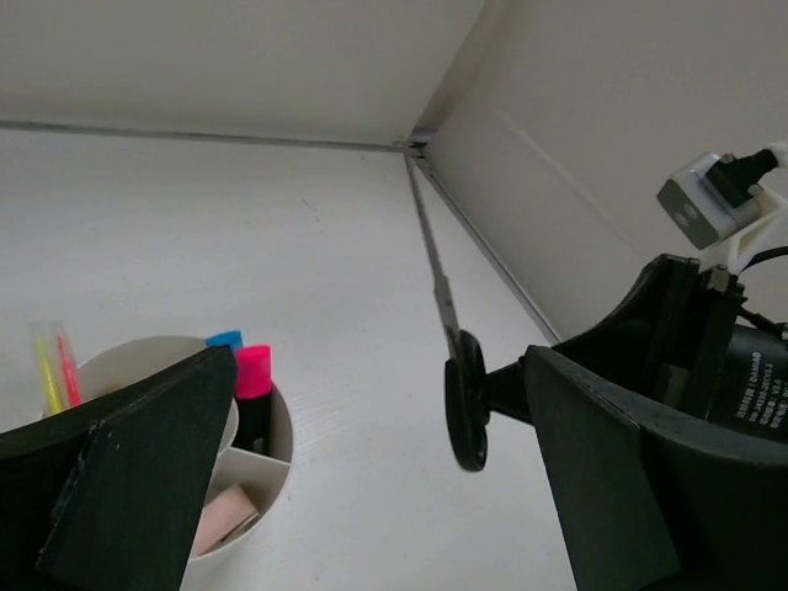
Looking down the gripper's axis, the fingertips are behind the pink-capped marker at pixel (253, 381) by 8.3 cm.
Seen from the camera, the thin yellow pen lies at a depth of 26.1 cm.
The arm's lateral step to align the jaws with the pink-capped marker at pixel (253, 381) is 9.2 cm left.
